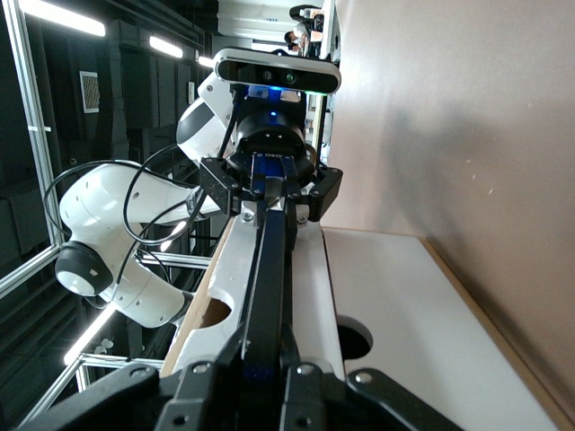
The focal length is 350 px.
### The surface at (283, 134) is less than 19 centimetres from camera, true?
No.

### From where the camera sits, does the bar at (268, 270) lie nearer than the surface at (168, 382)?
No.

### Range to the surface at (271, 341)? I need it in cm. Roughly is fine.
13

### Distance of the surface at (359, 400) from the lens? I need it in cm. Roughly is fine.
10

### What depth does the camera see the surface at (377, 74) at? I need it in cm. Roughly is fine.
66

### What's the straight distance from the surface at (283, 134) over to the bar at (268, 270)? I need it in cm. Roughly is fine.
16

